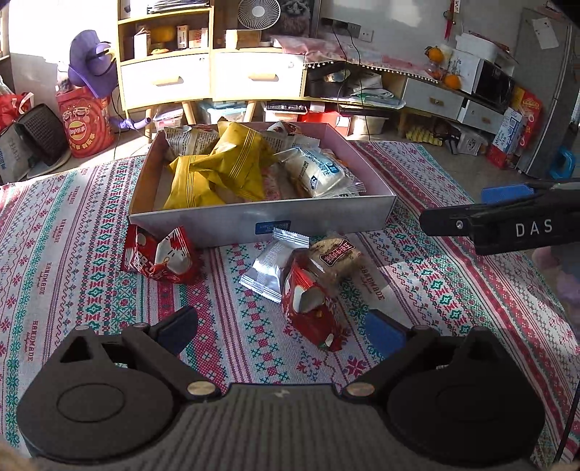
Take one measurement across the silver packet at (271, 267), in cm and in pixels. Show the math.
True span ≈ 5.6 cm
Opposite edges: (258, 294), (289, 231)
Span in pixels = √((289 − 258)² + (294 − 231)²) = 70 px
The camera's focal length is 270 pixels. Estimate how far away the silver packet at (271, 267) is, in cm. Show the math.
Depth = focal length × true span ÷ span in pixels = 270 × 5.6 ÷ 70 = 21.6 cm
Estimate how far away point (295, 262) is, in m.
0.176
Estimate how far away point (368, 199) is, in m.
0.241
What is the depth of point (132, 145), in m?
1.018
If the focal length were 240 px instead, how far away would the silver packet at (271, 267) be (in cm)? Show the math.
Depth = focal length × true span ÷ span in pixels = 240 × 5.6 ÷ 70 = 19.2 cm
